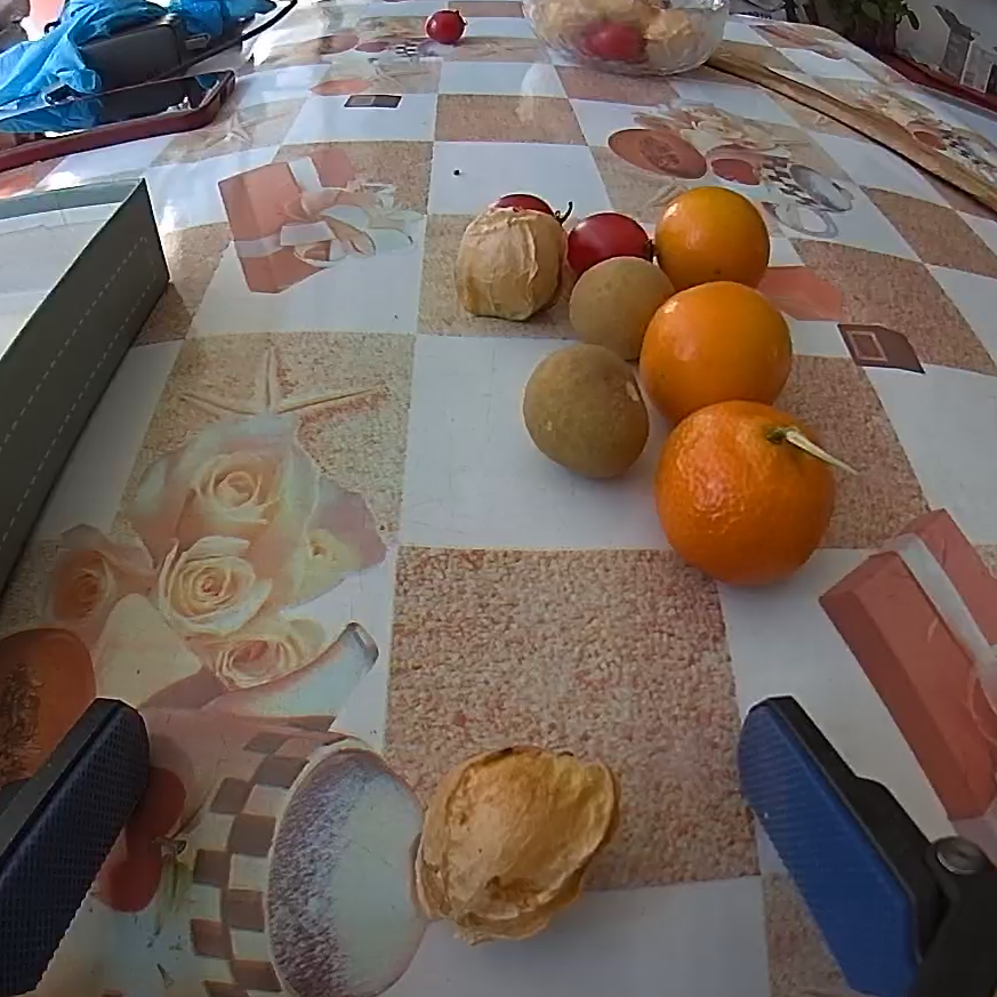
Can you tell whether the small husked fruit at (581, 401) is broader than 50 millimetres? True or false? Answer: False.
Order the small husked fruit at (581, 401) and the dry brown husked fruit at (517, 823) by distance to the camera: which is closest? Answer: The dry brown husked fruit.
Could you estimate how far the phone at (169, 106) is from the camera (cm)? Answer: 25.9 centimetres.
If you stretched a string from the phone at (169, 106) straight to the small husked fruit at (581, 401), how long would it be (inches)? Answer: 10.2 inches.
